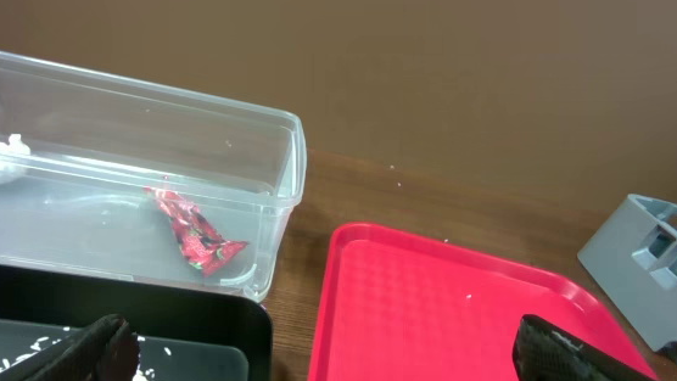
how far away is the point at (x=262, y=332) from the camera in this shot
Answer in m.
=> approximately 0.259 metres
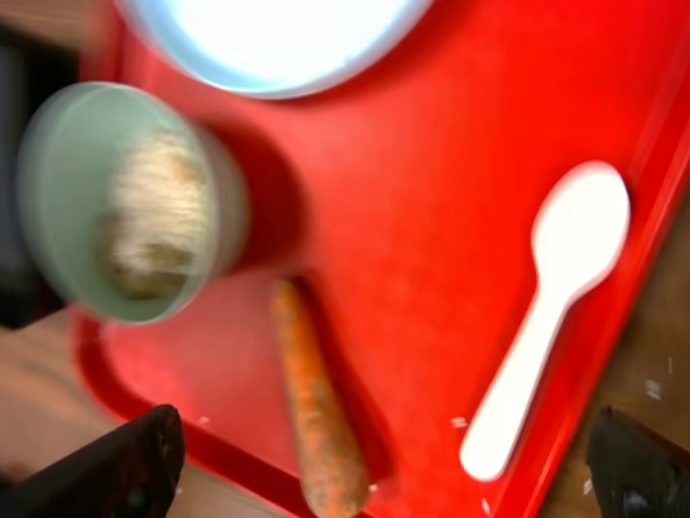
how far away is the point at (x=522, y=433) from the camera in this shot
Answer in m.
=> approximately 0.223 metres
